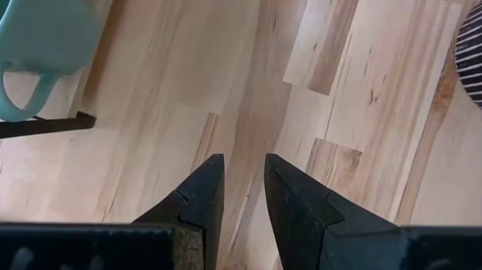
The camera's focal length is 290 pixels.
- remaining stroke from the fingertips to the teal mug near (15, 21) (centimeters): 6
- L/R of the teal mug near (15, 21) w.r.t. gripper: left
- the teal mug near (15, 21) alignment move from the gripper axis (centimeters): 11 left and 5 up
